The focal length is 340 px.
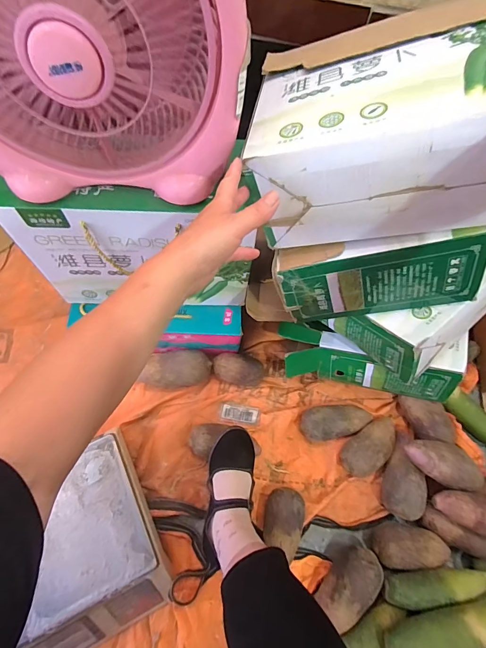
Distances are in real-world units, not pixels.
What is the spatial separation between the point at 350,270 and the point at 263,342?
1.231ft

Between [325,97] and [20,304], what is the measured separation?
79.0 centimetres

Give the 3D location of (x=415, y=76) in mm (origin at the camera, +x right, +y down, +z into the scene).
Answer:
(183, -261, 361)

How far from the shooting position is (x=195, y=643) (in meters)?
0.594

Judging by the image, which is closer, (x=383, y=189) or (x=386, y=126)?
(x=386, y=126)

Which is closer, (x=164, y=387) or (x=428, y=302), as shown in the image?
(x=428, y=302)

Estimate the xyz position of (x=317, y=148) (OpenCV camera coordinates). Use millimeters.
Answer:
(79, -185, 362)

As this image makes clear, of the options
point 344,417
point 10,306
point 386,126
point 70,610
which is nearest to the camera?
point 386,126

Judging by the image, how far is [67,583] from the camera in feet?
1.773

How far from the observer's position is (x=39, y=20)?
0.275m

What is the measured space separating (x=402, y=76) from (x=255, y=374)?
553 mm

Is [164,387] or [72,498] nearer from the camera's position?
[72,498]

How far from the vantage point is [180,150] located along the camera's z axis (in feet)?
1.313

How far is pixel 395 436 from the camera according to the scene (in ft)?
2.357

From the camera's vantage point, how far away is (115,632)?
590 millimetres

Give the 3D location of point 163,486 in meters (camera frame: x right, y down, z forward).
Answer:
(-0.154, 0.314, 0.662)

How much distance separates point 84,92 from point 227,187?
0.507 feet

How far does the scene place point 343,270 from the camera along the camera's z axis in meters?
0.472

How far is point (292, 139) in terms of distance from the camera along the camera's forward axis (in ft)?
1.233

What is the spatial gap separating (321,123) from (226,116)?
0.103 m

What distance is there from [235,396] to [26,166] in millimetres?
556

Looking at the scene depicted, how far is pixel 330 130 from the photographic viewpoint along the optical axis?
36.2cm

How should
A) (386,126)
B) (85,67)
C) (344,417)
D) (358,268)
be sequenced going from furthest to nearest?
(344,417), (358,268), (386,126), (85,67)
